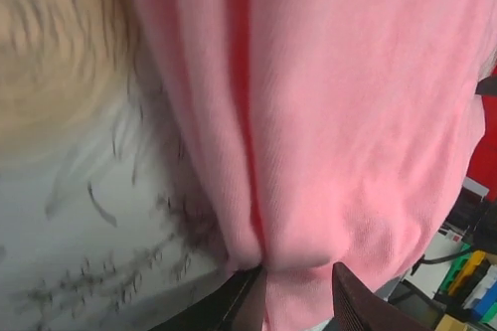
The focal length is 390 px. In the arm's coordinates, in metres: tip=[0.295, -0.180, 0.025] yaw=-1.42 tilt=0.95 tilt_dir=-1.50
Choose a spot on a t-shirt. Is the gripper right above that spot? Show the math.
T-shirt: at (356, 127)
Going straight down, the gripper lands at: (294, 267)
Offset right in the image ≈ 0.023 m
Offset up in the image ≈ 0.054 m
Image right, in the arm's axes = (cos(yaw), sin(yaw)) = (cos(-1.42), sin(-1.42)) = (0.150, -0.989)
Image up, in the arm's axes = (-sin(yaw), cos(yaw)) = (0.989, 0.150)
Move = offset right × image right + offset up × image up = 0.023 × (0.150, -0.989) + 0.054 × (0.989, 0.150) = (0.057, -0.015) m
Goal = tip + move = (0.295, -0.180) + (0.057, -0.015) = (0.352, -0.195) m
Length of the move = √(0.057² + (-0.015)²) = 0.059 m
Lined up (within 0.02 m)? 0.059 ≥ 0.02, so no
